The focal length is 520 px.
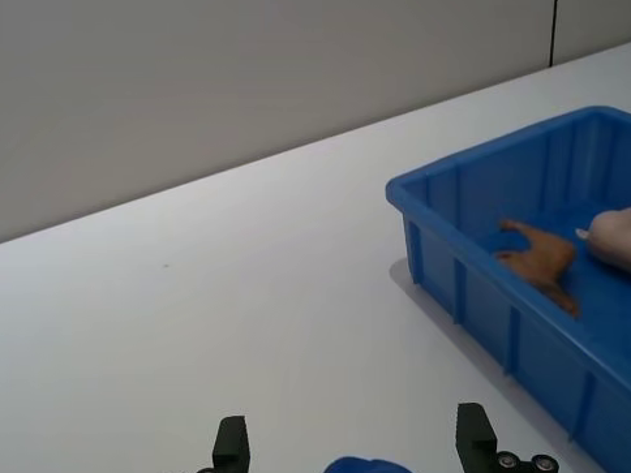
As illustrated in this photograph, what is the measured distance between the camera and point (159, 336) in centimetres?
33.6

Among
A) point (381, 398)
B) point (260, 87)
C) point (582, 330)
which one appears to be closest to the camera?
point (582, 330)

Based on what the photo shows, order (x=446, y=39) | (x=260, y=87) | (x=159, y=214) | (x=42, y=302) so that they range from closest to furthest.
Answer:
(x=42, y=302)
(x=159, y=214)
(x=260, y=87)
(x=446, y=39)

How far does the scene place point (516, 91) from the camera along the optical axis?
22.78 inches

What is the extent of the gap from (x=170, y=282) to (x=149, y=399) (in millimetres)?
109

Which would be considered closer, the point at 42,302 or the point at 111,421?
the point at 111,421

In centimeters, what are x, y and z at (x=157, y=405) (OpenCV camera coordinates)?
(-9.0, 9.6, 28.9)

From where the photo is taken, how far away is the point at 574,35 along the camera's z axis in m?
0.637

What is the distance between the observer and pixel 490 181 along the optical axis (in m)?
0.344

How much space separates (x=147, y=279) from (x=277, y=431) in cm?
17.9

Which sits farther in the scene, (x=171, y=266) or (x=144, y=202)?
(x=144, y=202)

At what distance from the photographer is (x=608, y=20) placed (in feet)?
2.106

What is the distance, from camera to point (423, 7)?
1.801 feet

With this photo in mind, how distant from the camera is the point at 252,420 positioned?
0.891ft

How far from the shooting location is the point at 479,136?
50.3cm

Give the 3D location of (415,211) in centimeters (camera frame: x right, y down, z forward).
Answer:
(5.6, -1.4, 28.8)

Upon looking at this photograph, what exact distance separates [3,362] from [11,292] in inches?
3.27

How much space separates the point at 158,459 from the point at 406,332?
155 millimetres

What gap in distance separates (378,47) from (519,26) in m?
0.185

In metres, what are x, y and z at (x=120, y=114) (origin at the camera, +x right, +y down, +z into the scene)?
(-0.183, -0.115, 0.487)

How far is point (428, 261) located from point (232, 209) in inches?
8.08

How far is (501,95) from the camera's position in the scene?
579mm
